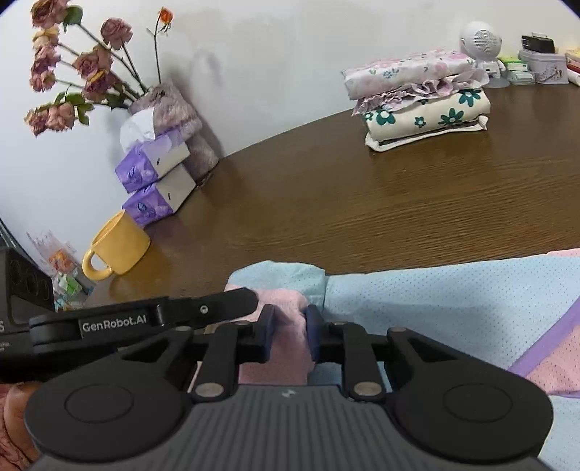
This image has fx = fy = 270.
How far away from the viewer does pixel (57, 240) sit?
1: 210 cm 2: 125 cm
2
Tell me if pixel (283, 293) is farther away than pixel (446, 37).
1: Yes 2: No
2
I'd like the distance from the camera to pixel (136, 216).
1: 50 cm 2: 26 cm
1
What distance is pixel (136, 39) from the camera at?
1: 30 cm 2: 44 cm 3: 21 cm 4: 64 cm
2
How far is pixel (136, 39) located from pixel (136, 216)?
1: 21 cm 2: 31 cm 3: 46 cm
3
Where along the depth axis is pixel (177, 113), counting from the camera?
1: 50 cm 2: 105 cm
1
